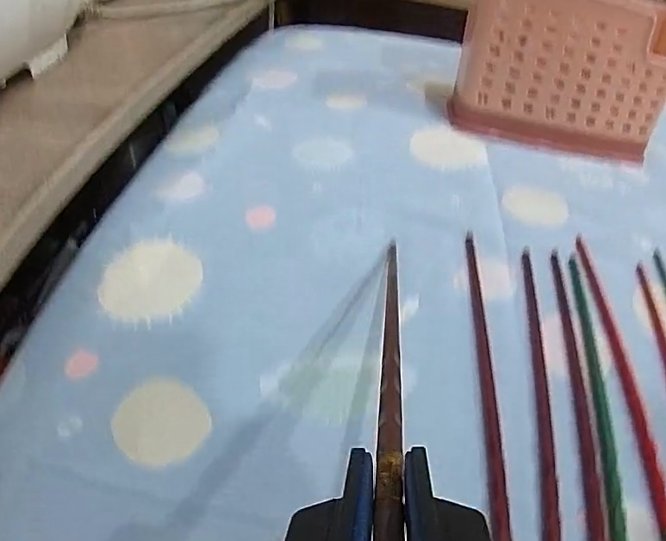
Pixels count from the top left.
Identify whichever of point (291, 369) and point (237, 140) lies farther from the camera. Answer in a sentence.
As for point (291, 369) and point (237, 140), the farther away is point (237, 140).

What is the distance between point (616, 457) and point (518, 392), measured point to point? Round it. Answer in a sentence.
Going straight from point (616, 457) to point (518, 392) covers 6 cm.

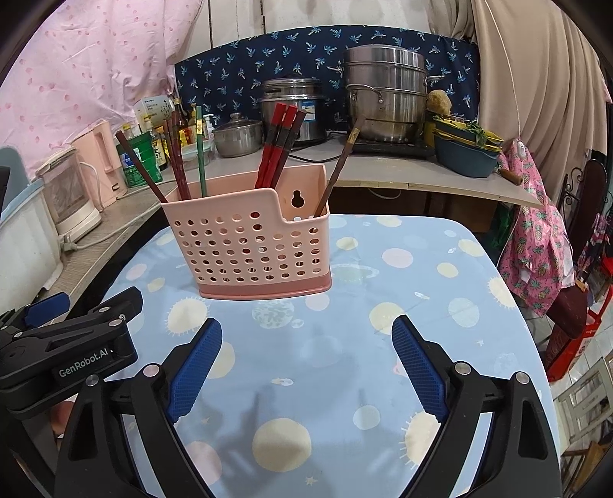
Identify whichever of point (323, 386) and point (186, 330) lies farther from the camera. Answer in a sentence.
As for point (323, 386) and point (186, 330), the farther away is point (186, 330).

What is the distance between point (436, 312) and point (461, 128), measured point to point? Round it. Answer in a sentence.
Going straight from point (436, 312) to point (461, 128) covers 54 cm.

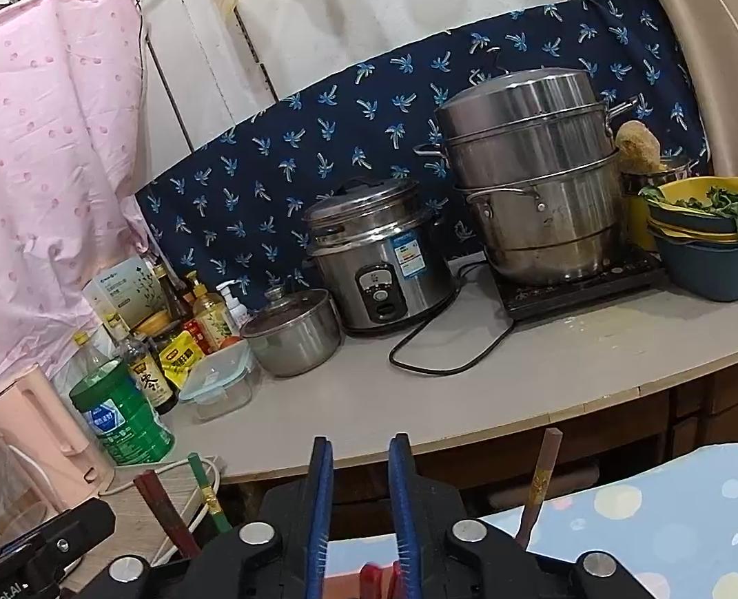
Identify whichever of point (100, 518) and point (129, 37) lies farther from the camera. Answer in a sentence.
As for point (100, 518) and point (129, 37), the farther away is point (129, 37).

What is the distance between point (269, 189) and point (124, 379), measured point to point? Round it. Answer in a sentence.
Going straight from point (269, 189) to point (124, 379) covers 58 cm.

